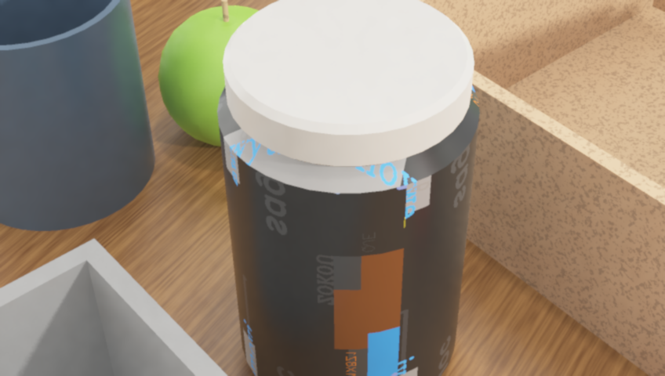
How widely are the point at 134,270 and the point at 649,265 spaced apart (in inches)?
7.69

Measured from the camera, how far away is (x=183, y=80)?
436 mm

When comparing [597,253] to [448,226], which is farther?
[597,253]

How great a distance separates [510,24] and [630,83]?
0.072 m

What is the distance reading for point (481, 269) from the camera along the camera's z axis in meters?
0.414

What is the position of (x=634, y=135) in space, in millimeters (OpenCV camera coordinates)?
(135, -23, 470)

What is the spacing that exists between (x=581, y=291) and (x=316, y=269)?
0.122 m

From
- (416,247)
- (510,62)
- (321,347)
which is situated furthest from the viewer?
(510,62)

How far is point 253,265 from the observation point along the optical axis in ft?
1.069

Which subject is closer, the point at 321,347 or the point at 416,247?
the point at 416,247

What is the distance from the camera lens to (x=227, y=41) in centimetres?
43.4

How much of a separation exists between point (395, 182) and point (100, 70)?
15.7 cm

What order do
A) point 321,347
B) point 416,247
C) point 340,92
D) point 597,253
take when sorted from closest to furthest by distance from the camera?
point 340,92, point 416,247, point 321,347, point 597,253

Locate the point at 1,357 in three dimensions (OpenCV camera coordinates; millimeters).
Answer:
(-99, 51, 315)

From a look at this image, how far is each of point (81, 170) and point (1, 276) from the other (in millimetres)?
52

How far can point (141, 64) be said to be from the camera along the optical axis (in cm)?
51.9

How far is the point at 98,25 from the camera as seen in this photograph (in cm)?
38.6

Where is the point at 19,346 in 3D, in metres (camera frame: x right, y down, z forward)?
(-0.095, 0.048, 0.318)

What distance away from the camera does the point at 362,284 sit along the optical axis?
1.023ft

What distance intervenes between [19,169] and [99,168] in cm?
3.1

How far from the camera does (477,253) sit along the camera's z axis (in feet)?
1.380

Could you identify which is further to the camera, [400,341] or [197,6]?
[197,6]

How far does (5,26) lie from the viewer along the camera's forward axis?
0.450 metres
